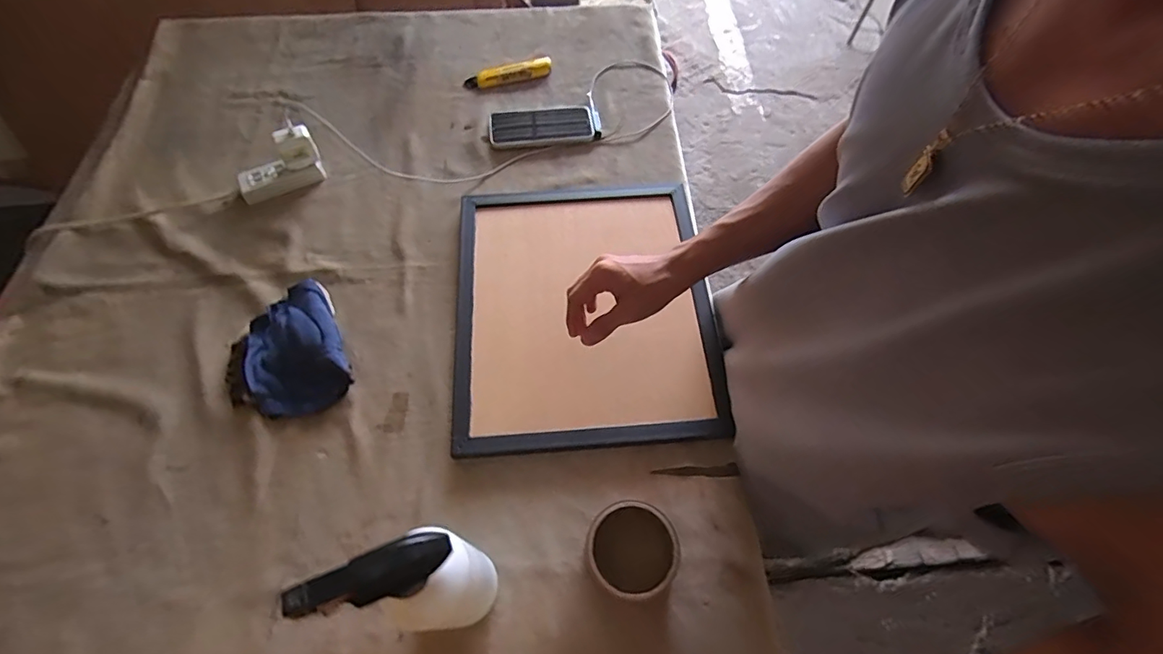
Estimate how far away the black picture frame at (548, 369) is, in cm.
62.2
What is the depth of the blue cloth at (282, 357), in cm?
58.2
